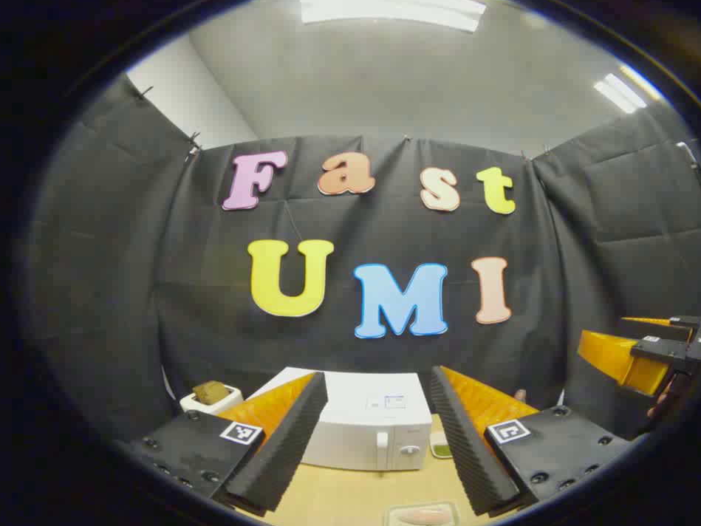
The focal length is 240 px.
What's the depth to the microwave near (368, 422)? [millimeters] 401 millimeters
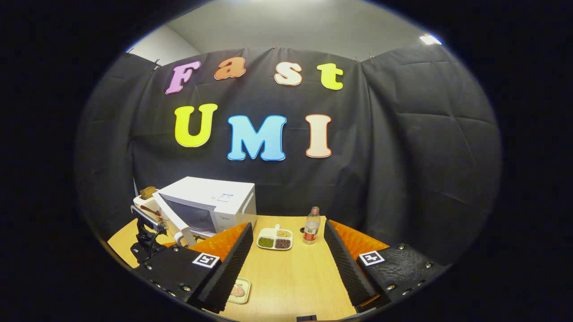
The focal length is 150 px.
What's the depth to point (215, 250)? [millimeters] 80 millimeters
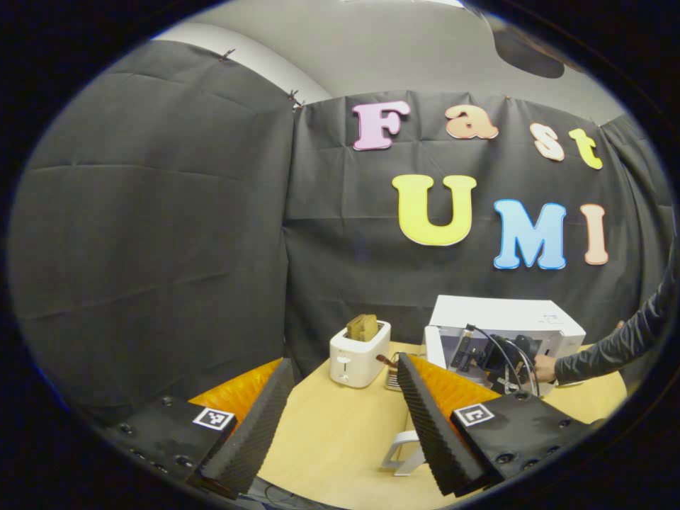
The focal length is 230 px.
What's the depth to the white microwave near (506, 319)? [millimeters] 462 millimeters
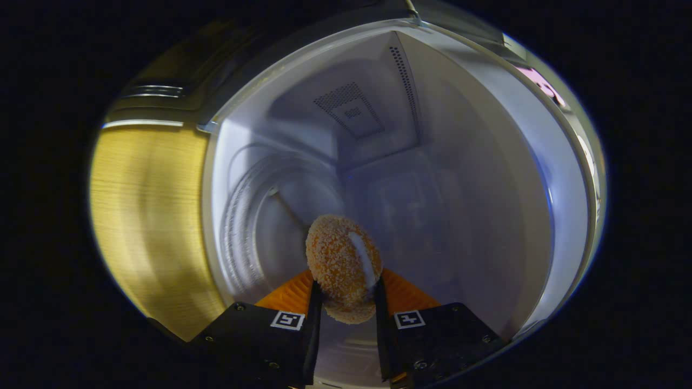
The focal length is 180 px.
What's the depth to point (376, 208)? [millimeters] 382 millimeters
